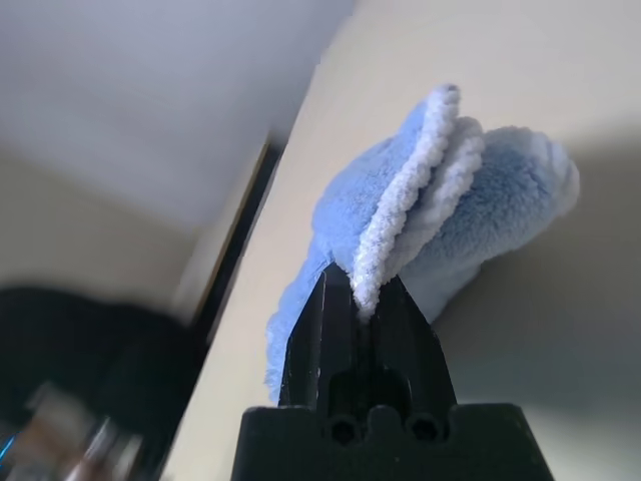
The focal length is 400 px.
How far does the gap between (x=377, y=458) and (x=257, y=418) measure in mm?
20

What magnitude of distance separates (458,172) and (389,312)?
0.042m

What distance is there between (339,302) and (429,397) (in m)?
0.033

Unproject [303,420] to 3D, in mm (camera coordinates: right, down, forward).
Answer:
(-2, 30, 65)

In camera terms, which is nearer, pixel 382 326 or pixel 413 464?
pixel 413 464

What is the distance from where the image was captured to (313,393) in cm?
7.8

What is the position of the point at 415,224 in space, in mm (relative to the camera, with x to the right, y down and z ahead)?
(27, -4, 110)

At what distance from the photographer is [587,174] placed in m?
0.187

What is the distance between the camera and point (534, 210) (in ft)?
0.391

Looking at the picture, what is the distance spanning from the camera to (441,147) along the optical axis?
10.9cm

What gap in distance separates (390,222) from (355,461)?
6.1 centimetres

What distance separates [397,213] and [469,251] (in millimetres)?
38

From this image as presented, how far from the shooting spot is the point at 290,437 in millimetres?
62

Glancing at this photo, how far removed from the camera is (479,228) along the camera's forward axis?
0.125 meters

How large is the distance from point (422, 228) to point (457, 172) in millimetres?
18

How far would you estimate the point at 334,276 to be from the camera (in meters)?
0.112

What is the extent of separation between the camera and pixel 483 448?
60 mm

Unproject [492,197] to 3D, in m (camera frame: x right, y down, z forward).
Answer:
(0.054, -0.013, 0.121)

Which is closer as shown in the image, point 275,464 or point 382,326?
point 275,464

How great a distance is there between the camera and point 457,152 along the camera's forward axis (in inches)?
4.33
